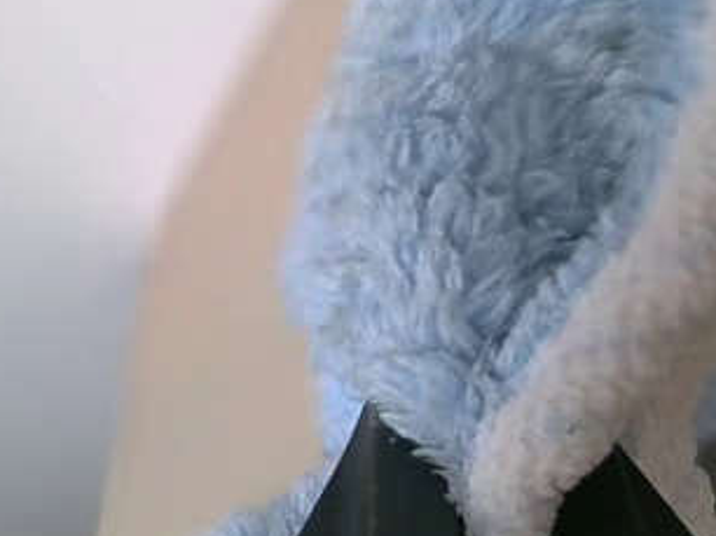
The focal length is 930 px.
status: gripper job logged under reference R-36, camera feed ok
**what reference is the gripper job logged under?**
the gripper job is logged under R-36.

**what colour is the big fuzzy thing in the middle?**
light blue

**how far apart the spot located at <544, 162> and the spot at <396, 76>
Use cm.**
2.1 cm

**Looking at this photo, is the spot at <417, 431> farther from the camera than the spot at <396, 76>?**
no

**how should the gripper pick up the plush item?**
pinch a fold and lift gently

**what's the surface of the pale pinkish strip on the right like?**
soft, fluffy and nubbly

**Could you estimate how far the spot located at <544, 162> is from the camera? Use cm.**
7.9 cm

